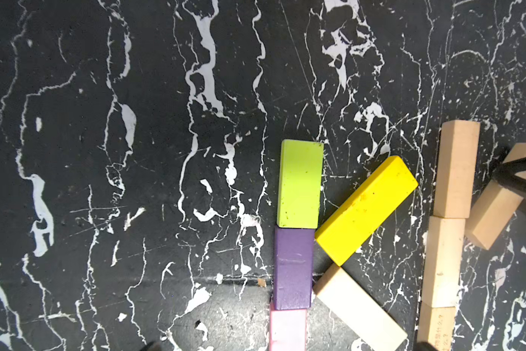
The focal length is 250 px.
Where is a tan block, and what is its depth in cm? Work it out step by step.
Pixel: (458, 132)
Edge pixels: (437, 167), (474, 171)
Apparent size = sqrt((474 - 437)^2 + (171 - 167)^2) = 37 px
Real size ≈ 3.0 cm
Depth = focal length * real size / apparent size = 250 * 3.0 / 37 = 20.3 cm
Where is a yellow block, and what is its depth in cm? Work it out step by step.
Pixel: (390, 184)
Edge pixels: (325, 251), (406, 167)
Apparent size = sqrt((406 - 325)^2 + (251 - 167)^2) = 117 px
Real size ≈ 9.0 cm
Depth = focal length * real size / apparent size = 250 * 9.0 / 117 = 19.2 cm
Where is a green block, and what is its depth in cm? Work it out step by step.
Pixel: (302, 154)
Edge pixels: (279, 183), (320, 186)
Apparent size = sqrt((320 - 279)^2 + (186 - 183)^2) = 41 px
Real size ≈ 3.1 cm
Depth = focal length * real size / apparent size = 250 * 3.1 / 41 = 18.9 cm
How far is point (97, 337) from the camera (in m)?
0.189
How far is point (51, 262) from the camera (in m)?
0.178
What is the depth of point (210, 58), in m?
0.180
